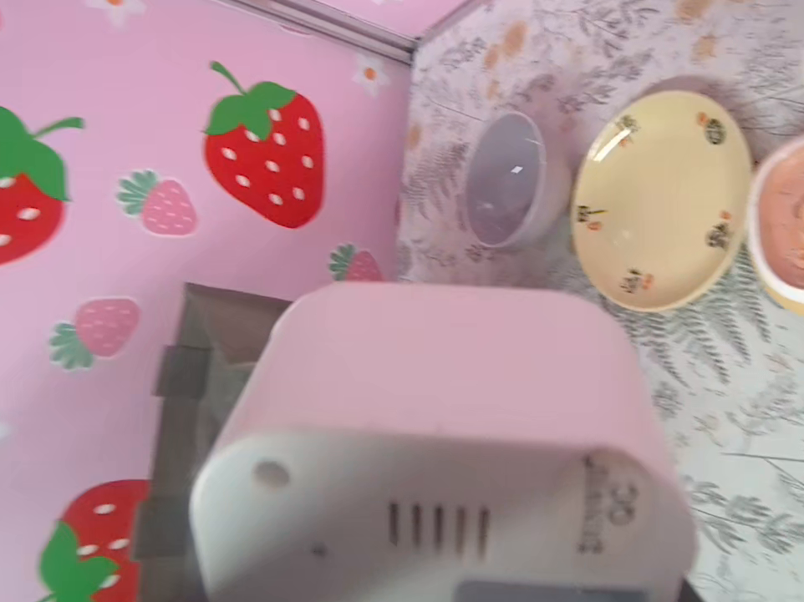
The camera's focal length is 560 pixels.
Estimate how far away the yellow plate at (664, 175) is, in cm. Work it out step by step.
Real span ≈ 15.2 cm
Edges: (648, 311), (672, 91)
Apparent span = √((672 − 648)² + (311 − 91)²) = 221 px
Distance = focal length × real span ÷ apparent span = 560 × 15.2 ÷ 221 = 38.5 cm
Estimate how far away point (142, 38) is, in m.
0.690
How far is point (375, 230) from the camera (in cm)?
84.2
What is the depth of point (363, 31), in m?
0.825
